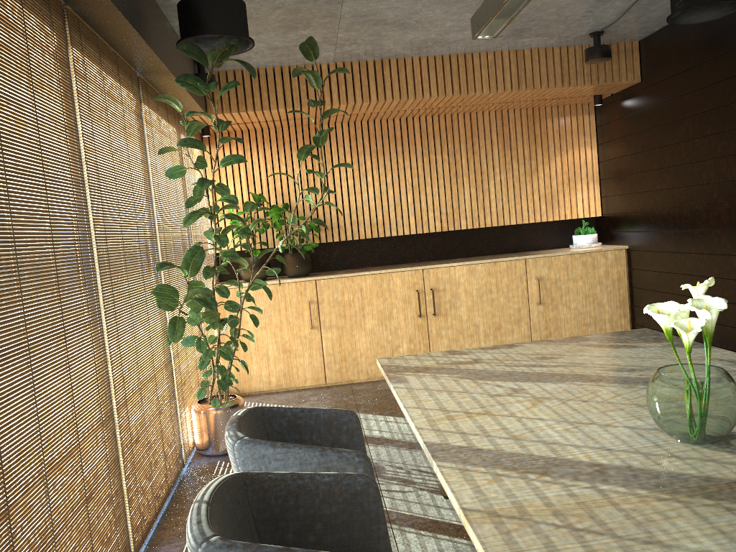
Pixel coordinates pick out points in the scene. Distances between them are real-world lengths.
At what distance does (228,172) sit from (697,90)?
508 centimetres

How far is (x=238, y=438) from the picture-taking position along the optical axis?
8.89ft

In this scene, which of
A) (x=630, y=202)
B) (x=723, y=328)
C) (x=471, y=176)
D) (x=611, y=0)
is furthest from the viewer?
(x=471, y=176)

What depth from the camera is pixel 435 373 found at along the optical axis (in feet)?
11.5

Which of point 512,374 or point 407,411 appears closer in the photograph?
point 407,411

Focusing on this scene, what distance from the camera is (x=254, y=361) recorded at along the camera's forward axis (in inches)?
284

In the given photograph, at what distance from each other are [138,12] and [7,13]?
55.2 inches

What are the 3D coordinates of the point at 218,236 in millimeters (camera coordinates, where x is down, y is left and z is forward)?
(-296, 1113, 4733)

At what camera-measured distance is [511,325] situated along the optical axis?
7479 millimetres

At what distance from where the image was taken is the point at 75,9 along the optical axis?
3.41 meters

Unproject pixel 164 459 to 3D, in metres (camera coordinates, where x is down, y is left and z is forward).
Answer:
(1.28, 1.41, 4.44)

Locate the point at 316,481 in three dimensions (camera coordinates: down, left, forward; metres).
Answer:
(0.76, 0.19, 2.37)

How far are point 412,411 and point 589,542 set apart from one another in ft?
4.28

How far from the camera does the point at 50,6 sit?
3146 millimetres

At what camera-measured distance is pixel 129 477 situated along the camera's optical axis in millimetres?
3609

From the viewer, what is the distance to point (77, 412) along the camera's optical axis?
2.95 meters

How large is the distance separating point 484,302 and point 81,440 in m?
5.23

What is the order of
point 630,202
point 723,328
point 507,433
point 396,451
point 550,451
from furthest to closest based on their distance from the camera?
point 630,202, point 723,328, point 396,451, point 507,433, point 550,451

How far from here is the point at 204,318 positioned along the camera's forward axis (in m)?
4.96

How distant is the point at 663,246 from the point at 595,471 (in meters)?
5.45

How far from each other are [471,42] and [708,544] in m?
5.64

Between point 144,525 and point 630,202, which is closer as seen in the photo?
point 144,525

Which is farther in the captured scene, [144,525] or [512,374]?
[144,525]
